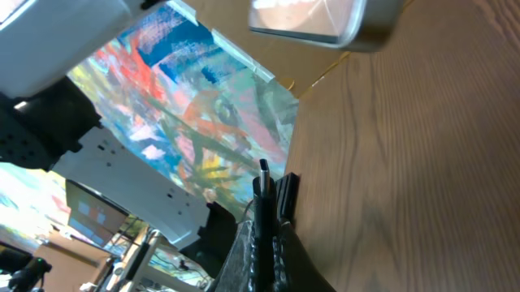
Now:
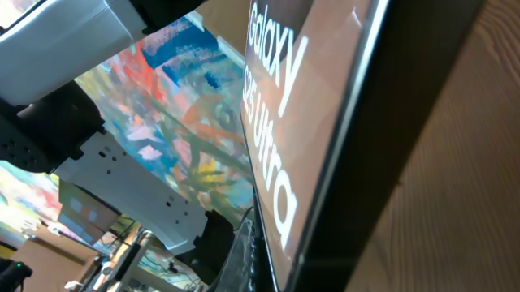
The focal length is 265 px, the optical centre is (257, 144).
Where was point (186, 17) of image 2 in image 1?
[179, 11]
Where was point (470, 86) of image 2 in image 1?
[472, 61]
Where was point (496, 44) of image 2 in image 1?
[499, 15]
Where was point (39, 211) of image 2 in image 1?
[50, 216]
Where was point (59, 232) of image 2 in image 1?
[71, 236]
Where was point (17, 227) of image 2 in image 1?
[30, 233]
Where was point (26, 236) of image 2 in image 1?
[39, 241]
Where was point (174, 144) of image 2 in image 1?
[176, 142]
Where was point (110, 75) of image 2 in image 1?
[108, 76]
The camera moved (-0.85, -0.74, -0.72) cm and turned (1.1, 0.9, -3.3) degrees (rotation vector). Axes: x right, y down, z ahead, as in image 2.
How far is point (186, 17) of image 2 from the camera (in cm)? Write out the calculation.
In image 1: (179, 11)
Lens distortion: small
Without the rotation = (179, 11) rotated by (-1.1, -0.9, 3.3) degrees = (183, 12)
Disparity in y = 12 − 17 = -5 px, too small to triangulate
Depth by eye ≈ 81.0 cm
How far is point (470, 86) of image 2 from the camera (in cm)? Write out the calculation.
In image 1: (472, 61)
Lens distortion: small
Without the rotation = (472, 61) rotated by (-1.1, -0.9, 3.3) degrees = (468, 80)
Disparity in y = 80 − 86 = -6 px, too small to triangulate
Depth by eye ≈ 37.2 cm
